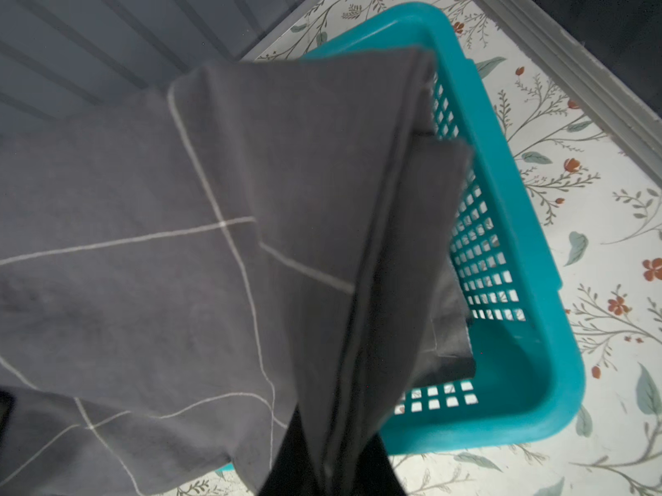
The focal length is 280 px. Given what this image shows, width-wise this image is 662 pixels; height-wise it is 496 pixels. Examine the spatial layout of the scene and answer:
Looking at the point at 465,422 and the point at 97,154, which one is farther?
the point at 465,422

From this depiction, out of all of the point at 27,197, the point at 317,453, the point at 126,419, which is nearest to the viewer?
the point at 317,453

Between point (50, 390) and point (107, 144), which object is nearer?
point (107, 144)

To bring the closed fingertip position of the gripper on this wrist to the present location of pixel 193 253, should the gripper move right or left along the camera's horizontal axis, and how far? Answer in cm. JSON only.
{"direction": "left", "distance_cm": 4.6}

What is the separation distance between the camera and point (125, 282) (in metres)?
0.092

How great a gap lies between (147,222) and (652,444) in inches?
13.16

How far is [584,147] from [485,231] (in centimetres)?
15.3

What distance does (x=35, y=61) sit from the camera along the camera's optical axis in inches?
11.90

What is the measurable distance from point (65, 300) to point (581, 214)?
0.331 meters

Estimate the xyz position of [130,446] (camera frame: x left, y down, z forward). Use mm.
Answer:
(95, 88, 135)

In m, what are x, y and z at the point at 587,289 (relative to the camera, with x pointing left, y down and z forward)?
(-0.208, 0.032, 0.219)

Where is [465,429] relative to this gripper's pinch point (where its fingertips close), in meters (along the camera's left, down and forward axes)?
(-0.068, 0.040, 0.050)

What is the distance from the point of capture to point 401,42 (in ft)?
0.672

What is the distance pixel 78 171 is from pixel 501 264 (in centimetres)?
19.9

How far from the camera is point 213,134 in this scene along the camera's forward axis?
71 mm

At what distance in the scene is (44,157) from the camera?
0.281 feet

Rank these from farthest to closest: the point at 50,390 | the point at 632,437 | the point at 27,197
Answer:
the point at 632,437
the point at 50,390
the point at 27,197

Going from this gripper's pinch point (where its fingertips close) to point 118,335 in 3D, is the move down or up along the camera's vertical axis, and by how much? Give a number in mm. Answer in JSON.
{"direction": "up", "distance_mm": 20}

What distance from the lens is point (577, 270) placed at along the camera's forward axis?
0.224m

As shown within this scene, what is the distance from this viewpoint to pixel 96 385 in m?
0.110

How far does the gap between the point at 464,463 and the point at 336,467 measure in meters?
0.238

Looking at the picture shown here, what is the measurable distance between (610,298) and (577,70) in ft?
0.663

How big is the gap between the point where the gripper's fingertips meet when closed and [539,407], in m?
0.111

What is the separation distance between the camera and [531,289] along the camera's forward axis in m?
0.143

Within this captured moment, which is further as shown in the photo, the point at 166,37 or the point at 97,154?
the point at 166,37

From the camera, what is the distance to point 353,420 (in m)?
0.072

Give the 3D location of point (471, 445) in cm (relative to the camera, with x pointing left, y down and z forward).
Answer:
(-7.4, 9.7, 14.5)
